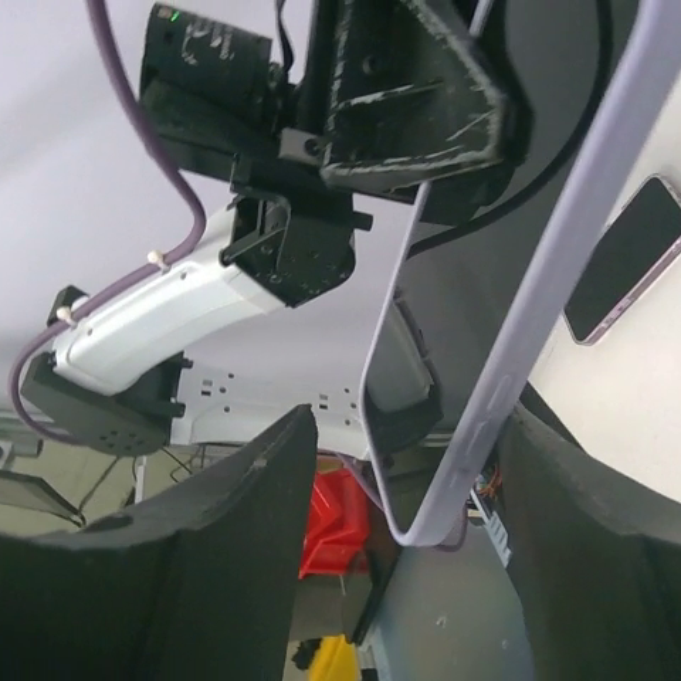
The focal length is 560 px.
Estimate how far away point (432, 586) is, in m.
0.713
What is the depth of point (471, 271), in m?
0.138
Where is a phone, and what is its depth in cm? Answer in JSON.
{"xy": [656, 226], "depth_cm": 43.9}
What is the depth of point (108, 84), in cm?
62.7
